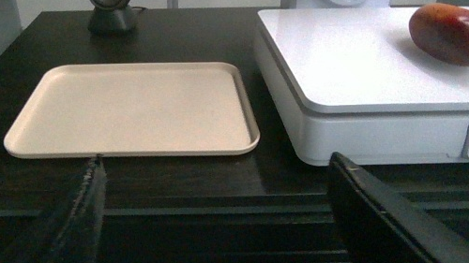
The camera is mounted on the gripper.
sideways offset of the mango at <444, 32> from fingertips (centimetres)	right: 27.7
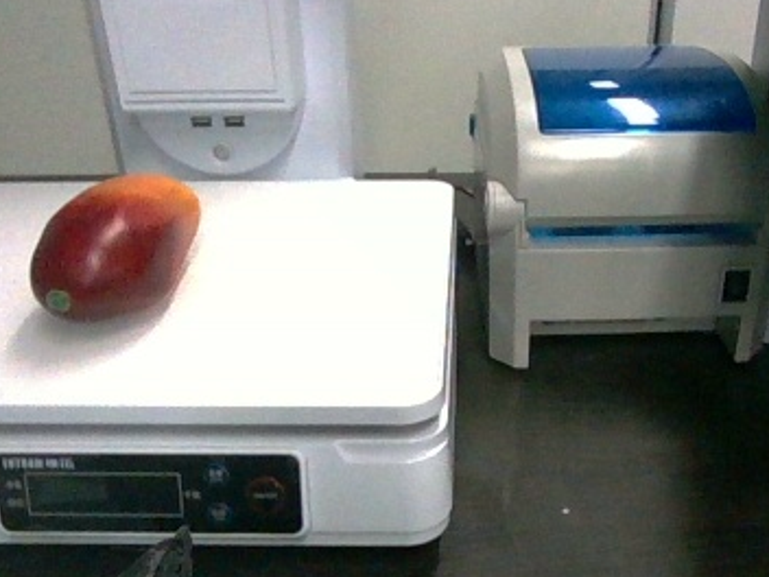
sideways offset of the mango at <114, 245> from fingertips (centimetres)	left: 16.5
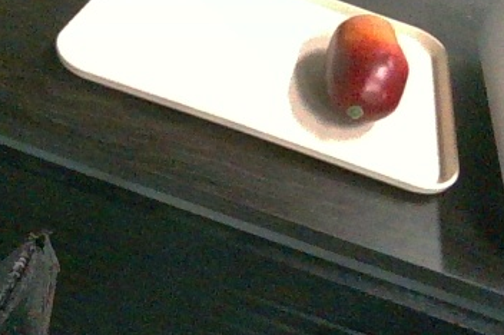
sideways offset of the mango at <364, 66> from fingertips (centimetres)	right: 8.3
